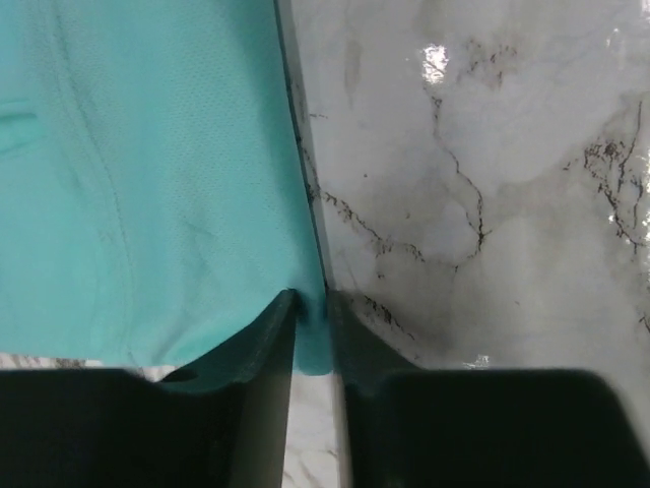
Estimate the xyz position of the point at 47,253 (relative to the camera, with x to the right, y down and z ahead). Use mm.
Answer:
(-152, 3, 213)

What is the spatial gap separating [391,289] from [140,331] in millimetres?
130

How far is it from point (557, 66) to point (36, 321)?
0.926ft

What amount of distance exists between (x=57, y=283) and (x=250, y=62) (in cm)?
17.1

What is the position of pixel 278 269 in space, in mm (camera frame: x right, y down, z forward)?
(-18, 8, 150)

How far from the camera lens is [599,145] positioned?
10.8 cm

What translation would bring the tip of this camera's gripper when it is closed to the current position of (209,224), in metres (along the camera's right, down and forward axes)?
(-0.040, -0.028, 0.006)

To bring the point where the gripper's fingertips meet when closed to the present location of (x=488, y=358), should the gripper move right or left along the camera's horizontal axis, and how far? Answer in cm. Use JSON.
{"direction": "right", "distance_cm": 6.1}

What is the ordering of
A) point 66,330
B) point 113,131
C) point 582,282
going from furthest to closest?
point 66,330 > point 113,131 > point 582,282

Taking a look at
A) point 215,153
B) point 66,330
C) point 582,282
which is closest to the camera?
point 582,282

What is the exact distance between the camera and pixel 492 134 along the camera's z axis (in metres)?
0.118

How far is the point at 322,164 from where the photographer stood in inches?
5.64

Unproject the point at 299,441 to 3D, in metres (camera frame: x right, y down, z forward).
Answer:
(-0.013, 0.089, 0.183)

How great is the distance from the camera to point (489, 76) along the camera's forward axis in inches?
4.50

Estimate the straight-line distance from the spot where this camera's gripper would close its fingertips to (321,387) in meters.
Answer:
0.046

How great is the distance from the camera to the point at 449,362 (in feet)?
0.466

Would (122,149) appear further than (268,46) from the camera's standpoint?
Yes

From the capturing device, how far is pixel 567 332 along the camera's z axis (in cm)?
12.3

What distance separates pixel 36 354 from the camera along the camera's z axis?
0.794 feet

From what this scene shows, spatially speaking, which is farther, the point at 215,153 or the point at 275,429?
the point at 215,153

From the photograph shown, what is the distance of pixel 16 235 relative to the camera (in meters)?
0.219

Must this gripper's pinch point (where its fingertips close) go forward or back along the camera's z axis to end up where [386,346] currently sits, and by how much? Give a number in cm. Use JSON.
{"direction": "back", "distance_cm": 5.9}

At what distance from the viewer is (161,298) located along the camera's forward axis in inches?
7.17

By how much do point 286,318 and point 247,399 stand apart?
5.4 centimetres

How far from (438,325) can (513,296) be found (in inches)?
1.07

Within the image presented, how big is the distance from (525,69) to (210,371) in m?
0.112

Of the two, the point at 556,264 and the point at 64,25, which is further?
the point at 64,25
